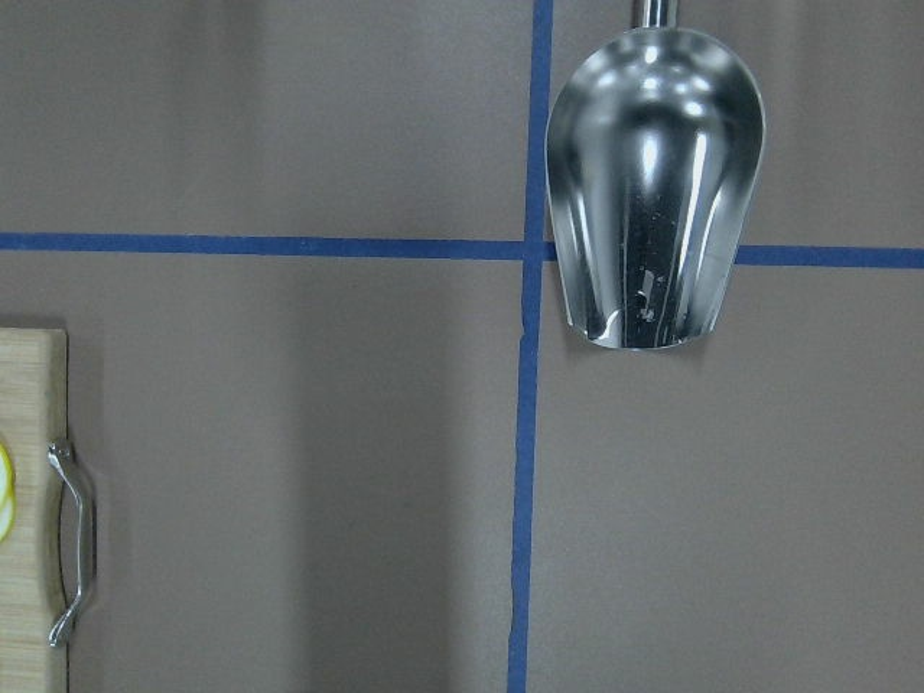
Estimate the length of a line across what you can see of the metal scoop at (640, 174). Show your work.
Actual span ≈ 9.5 cm
Endpoints: (547, 174), (758, 174)
Apparent span = 758 − 547 = 211 px
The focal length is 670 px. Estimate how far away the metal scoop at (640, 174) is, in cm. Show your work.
Depth = focal length × actual span ÷ apparent span = 670 × 9.5 ÷ 211 = 30.2 cm
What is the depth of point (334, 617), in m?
0.370
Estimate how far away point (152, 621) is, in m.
0.381
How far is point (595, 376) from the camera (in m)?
0.349
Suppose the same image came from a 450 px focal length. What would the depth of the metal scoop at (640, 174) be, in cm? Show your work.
Depth = focal length × actual span ÷ apparent span = 450 × 9.5 ÷ 211 = 20.3 cm
